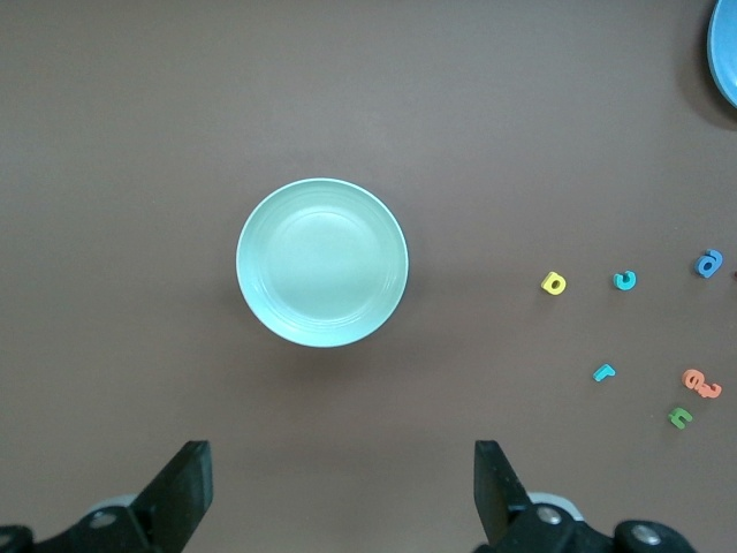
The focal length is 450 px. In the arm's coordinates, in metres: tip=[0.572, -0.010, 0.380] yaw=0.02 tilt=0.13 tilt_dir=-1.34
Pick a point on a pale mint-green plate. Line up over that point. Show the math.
Pale mint-green plate: pixel (320, 254)
Where the gripper would land: (354, 267)
Error right in the picture ~ -0.040 m
Error up in the picture ~ 0.017 m
Picture right, in the arm's axes = (cos(yaw), sin(yaw)) = (cos(0.02), sin(0.02)) = (1.000, 0.020)
Picture up, in the arm's axes = (-sin(yaw), cos(yaw)) = (-0.020, 1.000)
Move = error right * picture right + error up * picture up = -0.040 * (1.000, 0.020) + 0.017 * (-0.020, 1.000) = (-0.040, 0.016) m
New position = tip + move = (0.572, -0.010) + (-0.040, 0.016) = (0.532, 0.006) m
Length of the move = sqrt((-0.040)**2 + 0.016**2) = 0.043 m
Lined up before moving (within 0.02 m)? 0.043 >= 0.02, so no
